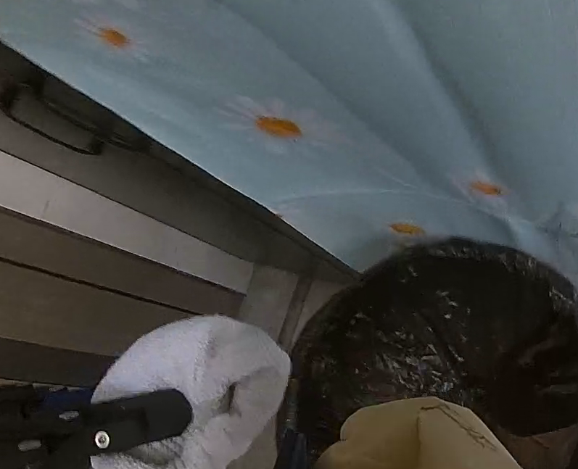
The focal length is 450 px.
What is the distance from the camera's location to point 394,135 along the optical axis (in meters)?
0.182

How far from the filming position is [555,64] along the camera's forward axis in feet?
0.296

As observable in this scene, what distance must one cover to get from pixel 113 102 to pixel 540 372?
14.76 inches

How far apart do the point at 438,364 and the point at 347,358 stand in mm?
103

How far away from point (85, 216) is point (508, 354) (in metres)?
0.686

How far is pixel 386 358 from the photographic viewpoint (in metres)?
0.399

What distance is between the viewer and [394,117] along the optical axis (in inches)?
6.52

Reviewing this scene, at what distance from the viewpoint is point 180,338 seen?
0.159 m

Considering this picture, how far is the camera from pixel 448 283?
350 millimetres

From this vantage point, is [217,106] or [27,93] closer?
[217,106]

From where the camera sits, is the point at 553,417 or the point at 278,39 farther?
the point at 553,417

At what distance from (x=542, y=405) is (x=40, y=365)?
0.789 metres

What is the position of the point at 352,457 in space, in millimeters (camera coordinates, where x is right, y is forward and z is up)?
(15, 101, -56)

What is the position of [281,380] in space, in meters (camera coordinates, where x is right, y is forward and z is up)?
(-0.004, 0.175, -0.059)

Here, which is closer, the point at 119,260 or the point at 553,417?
the point at 553,417

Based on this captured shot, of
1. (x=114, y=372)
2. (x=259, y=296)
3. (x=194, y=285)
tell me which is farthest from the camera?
(x=259, y=296)

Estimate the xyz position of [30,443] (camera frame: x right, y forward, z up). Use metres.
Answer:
(-0.074, 0.099, -0.052)

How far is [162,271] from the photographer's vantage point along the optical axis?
88.7 cm

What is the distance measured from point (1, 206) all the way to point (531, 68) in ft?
2.377

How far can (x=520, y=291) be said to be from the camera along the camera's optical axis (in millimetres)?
298

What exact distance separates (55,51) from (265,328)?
0.899 meters

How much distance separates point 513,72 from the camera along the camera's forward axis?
103 mm

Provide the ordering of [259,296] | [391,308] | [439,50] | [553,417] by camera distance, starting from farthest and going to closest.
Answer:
[259,296] > [391,308] > [553,417] > [439,50]
